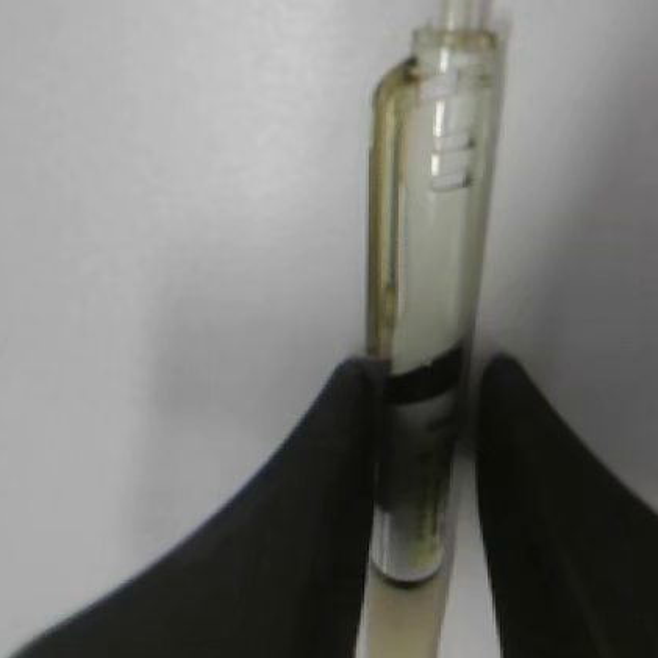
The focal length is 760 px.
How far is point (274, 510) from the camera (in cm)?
7.9
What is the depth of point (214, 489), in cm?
12.5
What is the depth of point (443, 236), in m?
0.099
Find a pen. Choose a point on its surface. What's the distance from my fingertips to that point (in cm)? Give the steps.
Where the fingertips would meet: pixel (428, 419), depth ≈ 12.1 cm
Pen: pixel (436, 272), depth ≈ 10.1 cm
Forward = object depth - fingertip depth = 10.1 - 12.1 = -2.0 cm
Right of the fingertips ≈ 0.1 cm
Down from the fingertips ≈ -2.4 cm
Total distance = sqrt(forward^2 + right^2 + down^2) = sqrt((-2.0)^2 + 0.1^2 + (-2.4)^2) = 3.1 cm
